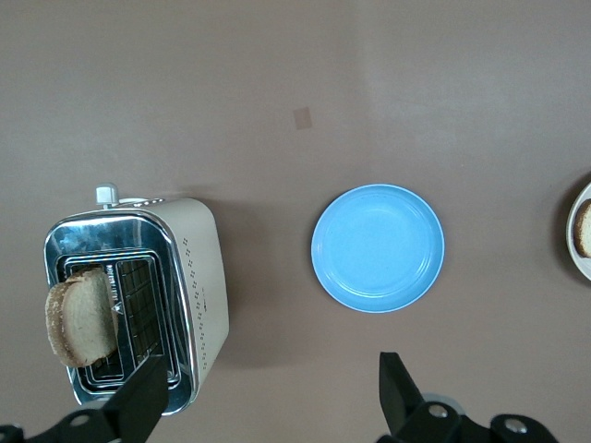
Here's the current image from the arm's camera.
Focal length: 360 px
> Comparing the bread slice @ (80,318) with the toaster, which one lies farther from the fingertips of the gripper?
the bread slice
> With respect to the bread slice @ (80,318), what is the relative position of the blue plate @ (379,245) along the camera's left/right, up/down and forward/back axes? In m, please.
right by 0.352 m; up by 0.068 m; forward by 0.177 m
